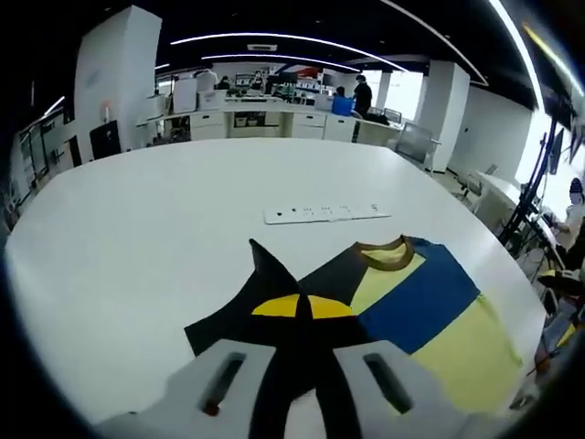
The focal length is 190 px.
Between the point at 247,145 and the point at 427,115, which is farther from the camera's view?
the point at 427,115

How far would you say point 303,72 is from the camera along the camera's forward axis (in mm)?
5218

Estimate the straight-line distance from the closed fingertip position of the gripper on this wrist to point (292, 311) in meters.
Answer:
0.03

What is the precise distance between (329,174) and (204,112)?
182.0cm

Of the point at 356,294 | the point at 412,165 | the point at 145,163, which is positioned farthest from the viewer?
the point at 412,165

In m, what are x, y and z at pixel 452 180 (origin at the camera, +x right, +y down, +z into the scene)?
(3.506, -0.797, 3.397)

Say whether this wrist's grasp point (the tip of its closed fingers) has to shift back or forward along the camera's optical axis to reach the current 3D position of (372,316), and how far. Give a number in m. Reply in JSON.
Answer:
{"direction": "forward", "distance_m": 0.098}

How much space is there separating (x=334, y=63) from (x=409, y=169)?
688.9 cm

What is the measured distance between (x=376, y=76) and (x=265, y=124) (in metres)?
4.37

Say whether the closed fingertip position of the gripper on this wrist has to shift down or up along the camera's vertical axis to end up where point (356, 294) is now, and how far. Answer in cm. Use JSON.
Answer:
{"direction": "down", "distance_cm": 6.4}

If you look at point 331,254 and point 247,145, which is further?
point 247,145

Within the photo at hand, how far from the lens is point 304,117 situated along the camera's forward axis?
80.00 inches

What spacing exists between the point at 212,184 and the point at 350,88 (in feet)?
22.41

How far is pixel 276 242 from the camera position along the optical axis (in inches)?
12.91

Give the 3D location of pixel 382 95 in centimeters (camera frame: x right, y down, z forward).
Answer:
(267.9, -393.8, 506.8)

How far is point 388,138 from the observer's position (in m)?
2.76

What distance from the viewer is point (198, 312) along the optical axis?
0.671 feet

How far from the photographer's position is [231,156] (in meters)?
0.61

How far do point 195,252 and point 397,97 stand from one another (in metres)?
6.40

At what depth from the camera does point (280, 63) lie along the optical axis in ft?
16.51

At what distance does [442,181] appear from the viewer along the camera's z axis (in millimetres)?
3159

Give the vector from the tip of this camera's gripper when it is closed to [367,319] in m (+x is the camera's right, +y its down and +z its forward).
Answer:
(0.092, 0.089, 0.095)

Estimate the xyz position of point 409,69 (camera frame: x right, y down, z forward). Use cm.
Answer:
(317.4, -429.9, 377.8)

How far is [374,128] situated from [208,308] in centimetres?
353.5

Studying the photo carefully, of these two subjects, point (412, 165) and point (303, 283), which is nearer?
point (303, 283)

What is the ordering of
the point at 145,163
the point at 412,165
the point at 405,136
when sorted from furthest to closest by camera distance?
the point at 405,136 → the point at 412,165 → the point at 145,163

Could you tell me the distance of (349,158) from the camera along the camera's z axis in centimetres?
72.5
